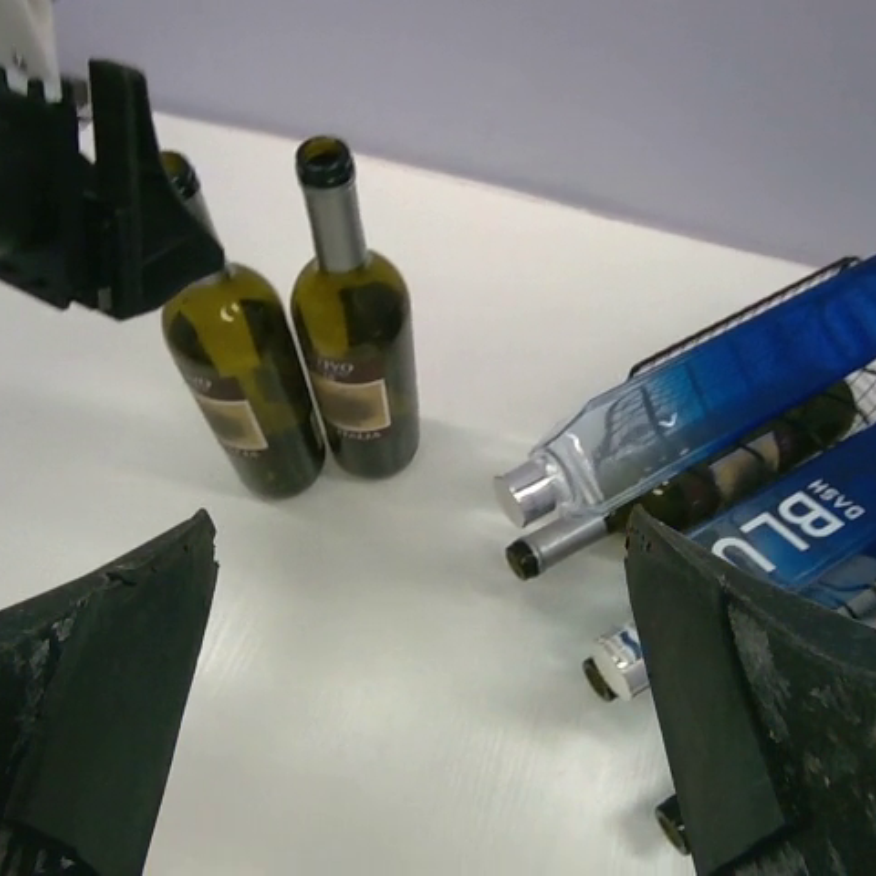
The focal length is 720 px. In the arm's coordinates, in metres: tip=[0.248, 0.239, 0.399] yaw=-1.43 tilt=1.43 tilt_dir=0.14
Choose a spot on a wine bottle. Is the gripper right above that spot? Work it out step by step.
Wine bottle: at (696, 493)
Where the gripper would land: (452, 775)
Error right in the picture ≈ 0.163 m
Error up in the picture ≈ 0.155 m
Picture right, in the arm's axes = (cos(yaw), sin(yaw)) = (cos(-1.43), sin(-1.43)) = (0.140, -0.990)
Picture up, in the arm's axes = (-sin(yaw), cos(yaw)) = (0.990, 0.140)
Move = error right × picture right + error up × picture up = 0.163 × (0.140, -0.990) + 0.155 × (0.990, 0.140) = (0.176, -0.140) m
Target = tip + move = (0.248, 0.239) + (0.176, -0.140) = (0.424, 0.099) m
Length of the move = √(0.176² + (-0.140)²) = 0.225 m
Lined up (within 0.02 m)? 0.225 ≥ 0.02, so no
